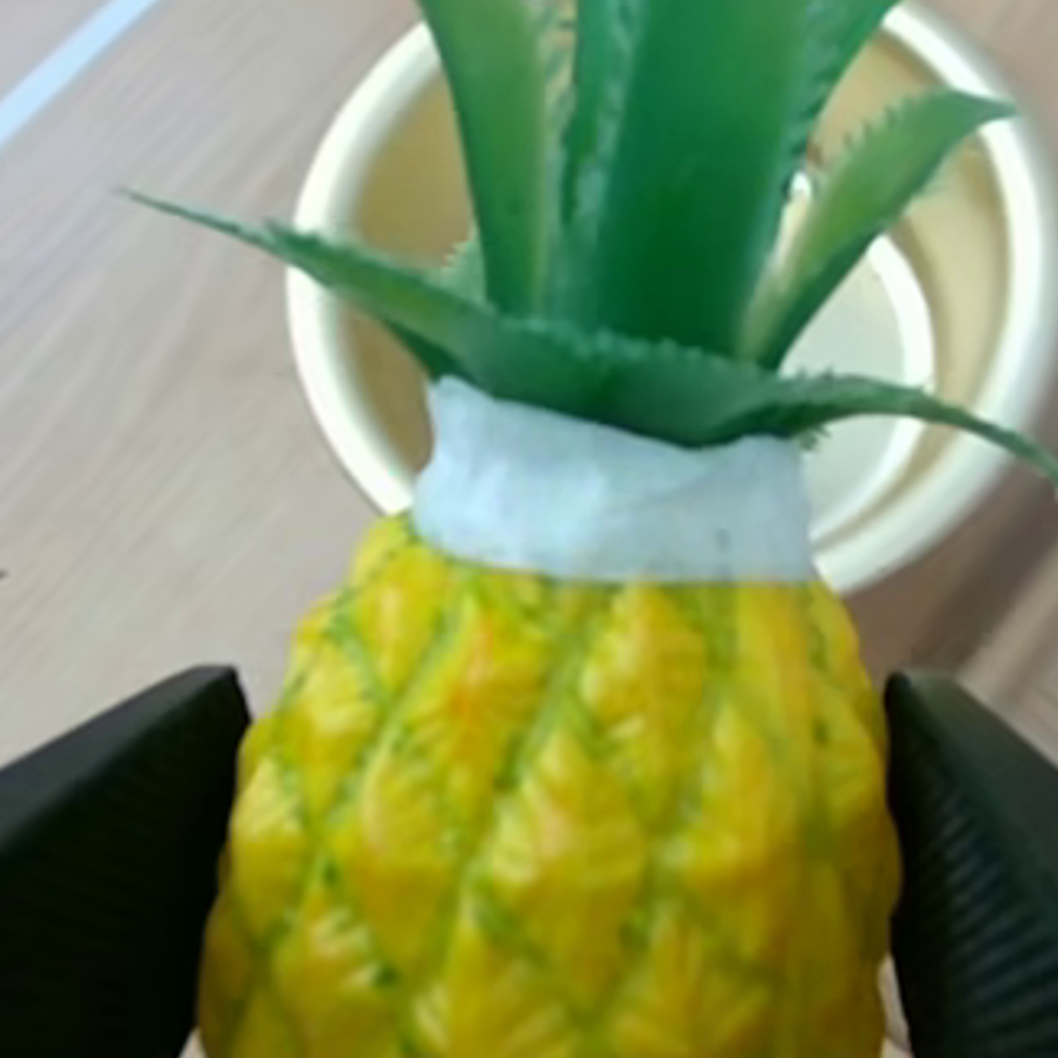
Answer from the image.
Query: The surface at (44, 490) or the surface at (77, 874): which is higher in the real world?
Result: The surface at (77, 874)
